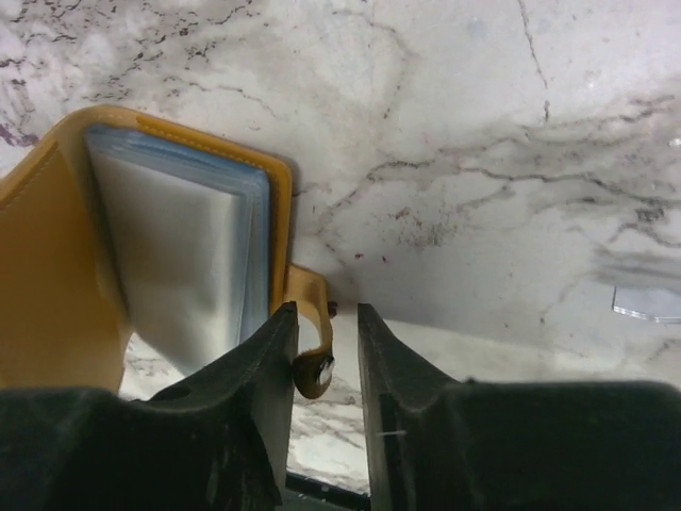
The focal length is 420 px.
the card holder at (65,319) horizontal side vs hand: Left
